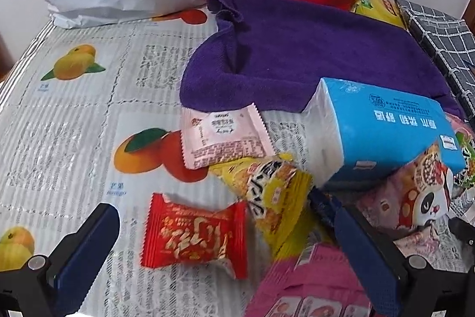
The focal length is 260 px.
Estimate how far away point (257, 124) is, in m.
0.241
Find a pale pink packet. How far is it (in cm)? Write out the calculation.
Position in the image: (223, 136)
Endpoints: (181, 139), (264, 125)
Size in pixels = √((264 - 181)² + (139 - 125)²) = 84 px
Actual size ≈ 7.6 cm
Distance = focal length · actual size / size in pixels = 260 · 7.6 / 84 = 23.5 cm
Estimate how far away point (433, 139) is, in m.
0.185
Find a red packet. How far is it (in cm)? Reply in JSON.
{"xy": [180, 233], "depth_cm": 16.1}
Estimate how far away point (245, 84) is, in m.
0.234
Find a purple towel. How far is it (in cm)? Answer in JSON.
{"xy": [269, 54], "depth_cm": 31.8}
